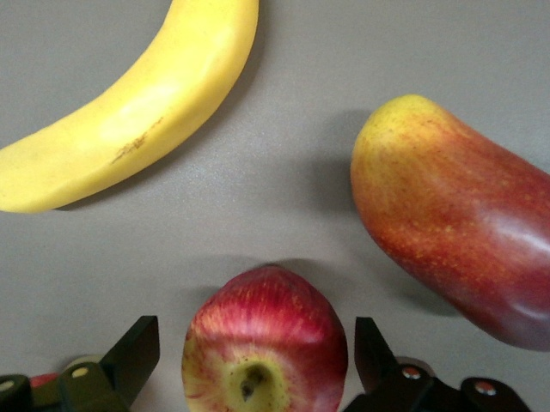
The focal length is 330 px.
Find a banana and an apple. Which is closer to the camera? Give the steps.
Banana: pixel (184, 75), depth: about 14.2 cm
Apple: pixel (266, 347), depth: about 12.2 cm
Depths: 12.2 < 14.2
Answer: apple
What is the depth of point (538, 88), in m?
0.161
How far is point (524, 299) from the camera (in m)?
0.116
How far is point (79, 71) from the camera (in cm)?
18.7
